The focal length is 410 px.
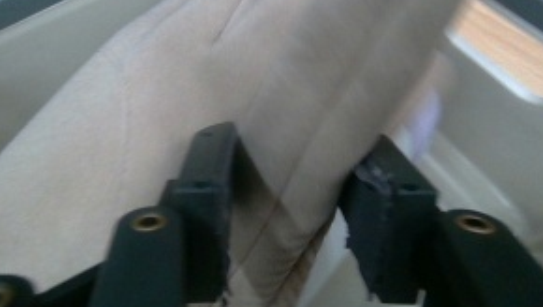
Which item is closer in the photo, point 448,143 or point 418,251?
point 418,251

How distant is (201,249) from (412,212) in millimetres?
38

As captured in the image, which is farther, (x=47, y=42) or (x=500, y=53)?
(x=500, y=53)

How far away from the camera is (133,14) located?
170 millimetres

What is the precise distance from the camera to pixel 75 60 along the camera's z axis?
0.560 ft

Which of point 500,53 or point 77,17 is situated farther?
point 500,53

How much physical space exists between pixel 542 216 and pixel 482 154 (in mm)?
33

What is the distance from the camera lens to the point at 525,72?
0.224 meters

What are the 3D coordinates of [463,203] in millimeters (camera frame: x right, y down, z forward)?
(86, 22, 188)

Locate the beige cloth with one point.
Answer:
(225, 38)

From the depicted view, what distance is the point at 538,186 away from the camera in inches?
6.68

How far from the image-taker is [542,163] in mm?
162

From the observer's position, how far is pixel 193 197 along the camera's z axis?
71 millimetres

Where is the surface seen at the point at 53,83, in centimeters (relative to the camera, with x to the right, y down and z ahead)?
(-9.7, -3.1, 17.3)

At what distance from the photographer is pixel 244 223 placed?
0.097 meters

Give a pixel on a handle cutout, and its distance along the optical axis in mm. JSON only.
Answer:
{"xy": [517, 57], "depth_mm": 229}

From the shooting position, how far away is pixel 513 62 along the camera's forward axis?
0.745 feet

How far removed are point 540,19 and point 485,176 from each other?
0.258 feet
